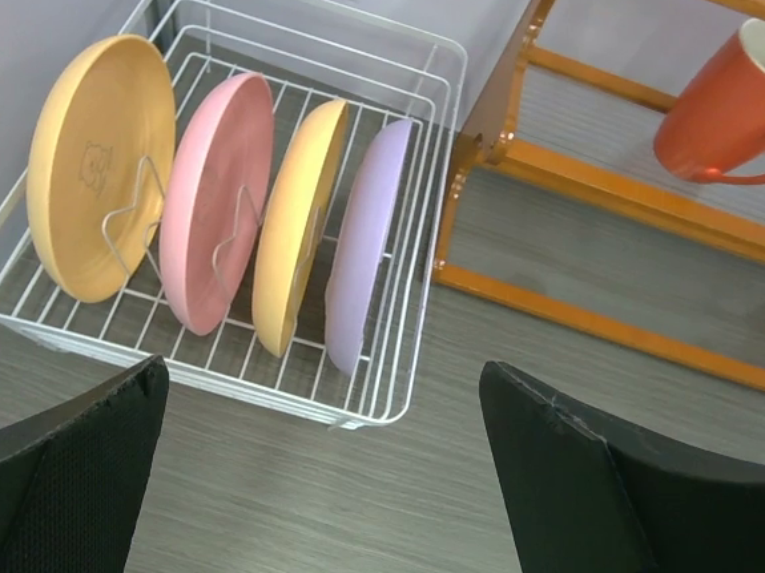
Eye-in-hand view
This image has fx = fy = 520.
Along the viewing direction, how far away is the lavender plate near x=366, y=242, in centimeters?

It's roughly 31 centimeters from the lens.

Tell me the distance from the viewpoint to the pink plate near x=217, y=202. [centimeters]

The camera is 41 centimeters from the pink plate near x=217, y=202.

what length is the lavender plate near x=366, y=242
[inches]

About 6 inches, I think.

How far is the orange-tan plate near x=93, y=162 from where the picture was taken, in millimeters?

Roughly 386 millimeters.

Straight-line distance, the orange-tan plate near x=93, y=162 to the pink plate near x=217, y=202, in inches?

It's about 4 inches.

